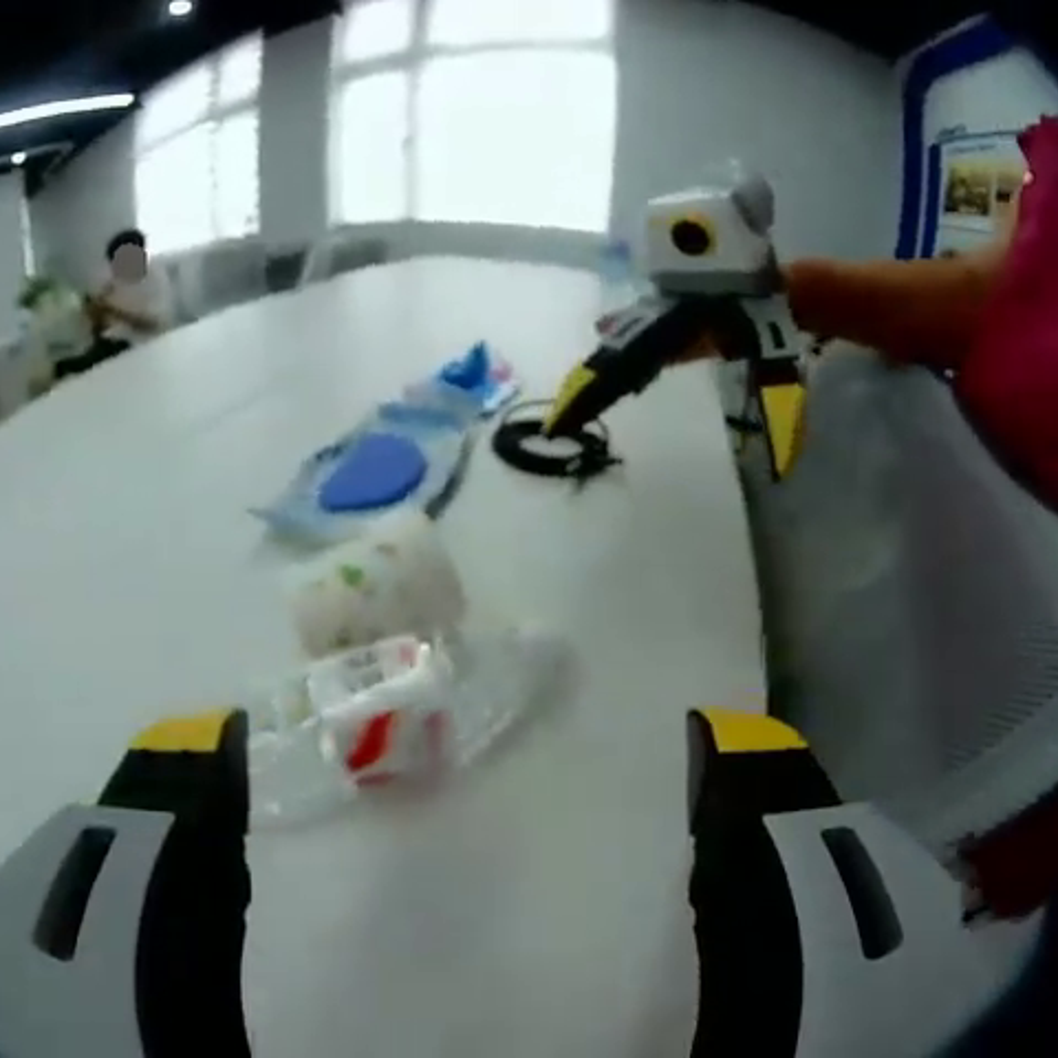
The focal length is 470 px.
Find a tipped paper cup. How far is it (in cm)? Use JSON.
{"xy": [375, 591], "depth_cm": 21.8}
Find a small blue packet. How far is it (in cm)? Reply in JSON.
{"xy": [468, 375], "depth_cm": 51.7}
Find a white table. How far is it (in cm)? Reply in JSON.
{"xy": [71, 574], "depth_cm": 27.8}
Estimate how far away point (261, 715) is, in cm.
21.1
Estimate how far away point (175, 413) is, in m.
0.516
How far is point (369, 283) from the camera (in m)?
1.286
